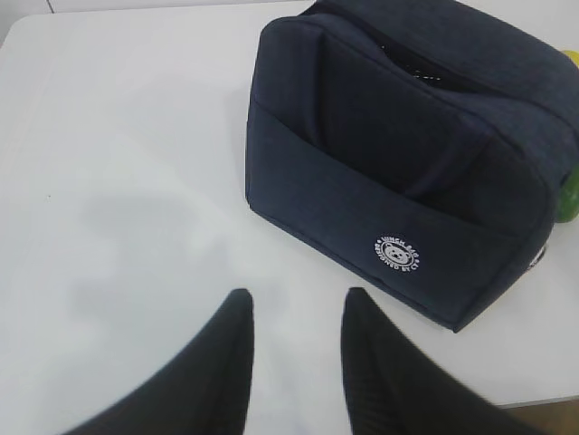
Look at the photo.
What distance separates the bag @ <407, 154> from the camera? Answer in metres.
It's about 0.178 metres away.

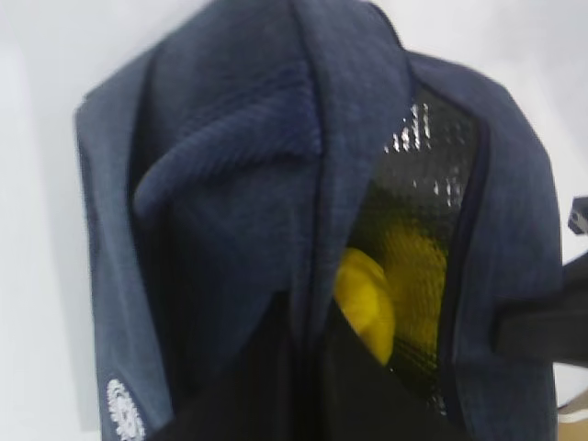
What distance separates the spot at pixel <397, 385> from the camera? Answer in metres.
It's about 0.076 metres away.

